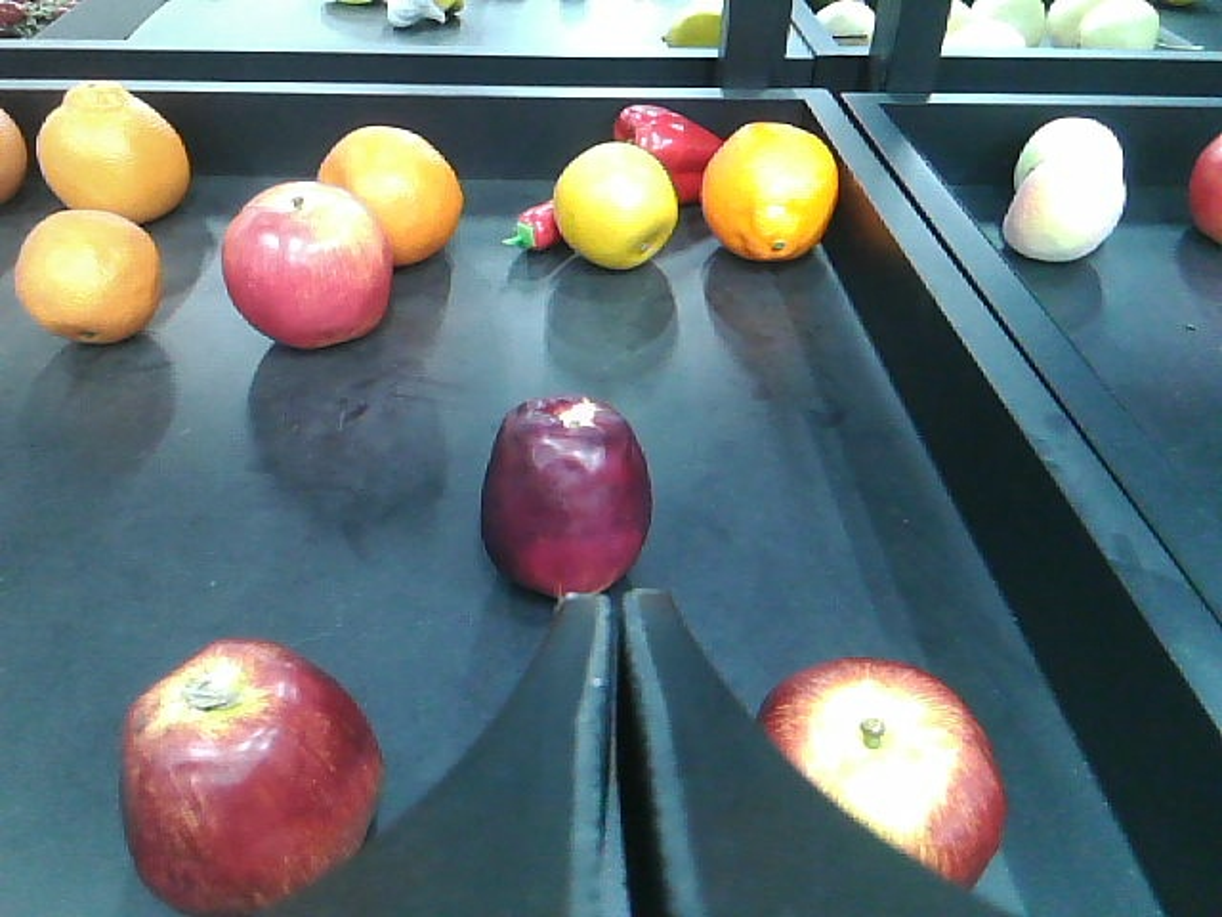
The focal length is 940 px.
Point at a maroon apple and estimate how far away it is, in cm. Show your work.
Position in the image: (566, 507)
Edge pixels: (482, 496), (650, 496)
Size in the image = 650 − 482 = 168 px
Real size ≈ 7.1 cm
Distance = focal length × real size / size in the image = 940 × 7.1 / 168 = 39.7 cm
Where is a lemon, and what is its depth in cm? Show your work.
Position in the image: (617, 205)
Edge pixels: (572, 160), (660, 248)
Size in the image = √((660 − 572)² + (248 − 160)²) = 124 px
Real size ≈ 8.4 cm
Distance = focal length × real size / size in the image = 940 × 8.4 / 124 = 63.7 cm
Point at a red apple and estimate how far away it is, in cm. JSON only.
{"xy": [252, 755], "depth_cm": 27.0}
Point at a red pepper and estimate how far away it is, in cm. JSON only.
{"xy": [684, 144], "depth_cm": 72.8}
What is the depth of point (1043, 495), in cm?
39.8
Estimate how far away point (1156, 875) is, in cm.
32.5
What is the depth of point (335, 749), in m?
0.29
